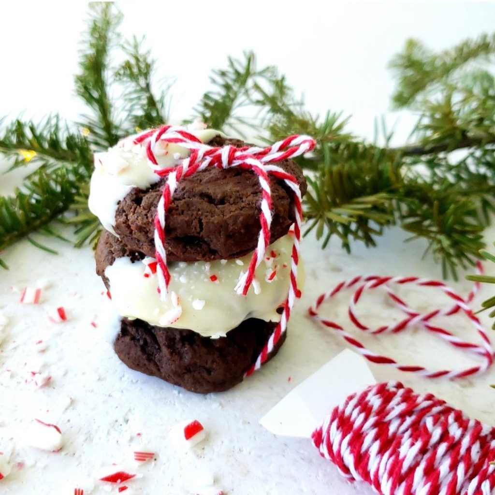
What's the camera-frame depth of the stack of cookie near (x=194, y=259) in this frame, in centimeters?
24.0 cm
